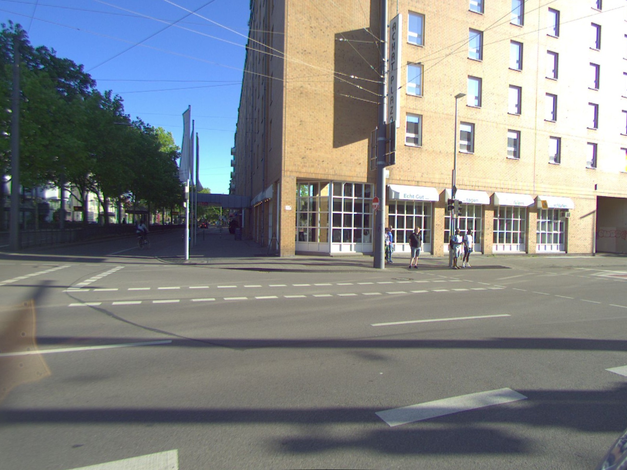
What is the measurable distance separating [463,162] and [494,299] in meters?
15.8

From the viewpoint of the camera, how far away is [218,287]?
10.1 m

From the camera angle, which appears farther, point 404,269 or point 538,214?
point 538,214

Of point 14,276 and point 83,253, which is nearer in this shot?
point 14,276

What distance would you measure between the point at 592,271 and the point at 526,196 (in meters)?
8.90

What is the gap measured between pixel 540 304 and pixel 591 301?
1615 mm

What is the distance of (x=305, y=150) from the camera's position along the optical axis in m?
19.5

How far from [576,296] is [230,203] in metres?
30.9

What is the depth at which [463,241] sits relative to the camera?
17574 millimetres

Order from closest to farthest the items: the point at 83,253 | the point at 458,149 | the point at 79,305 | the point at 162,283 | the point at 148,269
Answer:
the point at 79,305 → the point at 162,283 → the point at 148,269 → the point at 83,253 → the point at 458,149

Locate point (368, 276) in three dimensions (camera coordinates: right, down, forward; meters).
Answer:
(1.91, 1.38, 13.24)

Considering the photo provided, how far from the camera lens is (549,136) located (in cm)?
2524

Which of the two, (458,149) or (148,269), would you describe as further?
(458,149)

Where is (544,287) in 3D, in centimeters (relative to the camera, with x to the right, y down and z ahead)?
(691, 150, 1132)

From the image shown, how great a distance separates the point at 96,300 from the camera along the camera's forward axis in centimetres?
796

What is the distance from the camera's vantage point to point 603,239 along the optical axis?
1248 inches

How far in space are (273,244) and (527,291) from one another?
46.8 feet

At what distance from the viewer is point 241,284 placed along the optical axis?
10.7 metres

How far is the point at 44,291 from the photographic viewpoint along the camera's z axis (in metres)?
8.80

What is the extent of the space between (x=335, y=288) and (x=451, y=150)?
15.5 m

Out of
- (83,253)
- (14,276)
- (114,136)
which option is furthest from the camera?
(114,136)

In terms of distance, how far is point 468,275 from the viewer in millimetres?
14246

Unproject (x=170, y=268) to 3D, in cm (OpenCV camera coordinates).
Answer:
(-520, 119, 1448)
